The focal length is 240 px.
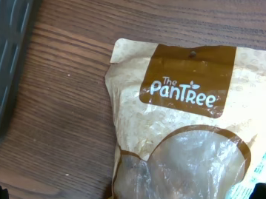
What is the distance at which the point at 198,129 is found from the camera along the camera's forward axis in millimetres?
197

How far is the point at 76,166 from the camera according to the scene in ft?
0.822

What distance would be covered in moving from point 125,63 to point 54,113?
0.303ft

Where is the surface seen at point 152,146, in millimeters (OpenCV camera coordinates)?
(16, 39, 198)

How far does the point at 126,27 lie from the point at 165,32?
0.040 m

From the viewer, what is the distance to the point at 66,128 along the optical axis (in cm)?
25.0

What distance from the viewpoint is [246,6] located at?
0.806 feet

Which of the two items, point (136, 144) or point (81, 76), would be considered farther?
point (81, 76)

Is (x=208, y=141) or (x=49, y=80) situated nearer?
(x=208, y=141)

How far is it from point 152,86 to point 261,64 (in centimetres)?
8.8

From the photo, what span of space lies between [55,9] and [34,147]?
14.7cm

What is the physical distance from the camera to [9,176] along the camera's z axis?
0.253m

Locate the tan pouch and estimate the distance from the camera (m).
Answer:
[200, 126], 0.197 m

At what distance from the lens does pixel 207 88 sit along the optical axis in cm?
19.8

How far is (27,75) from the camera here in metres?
0.251

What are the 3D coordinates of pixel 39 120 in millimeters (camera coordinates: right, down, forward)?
(-100, 22, 251)

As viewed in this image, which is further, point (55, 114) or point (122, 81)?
point (55, 114)

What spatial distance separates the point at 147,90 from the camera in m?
0.211
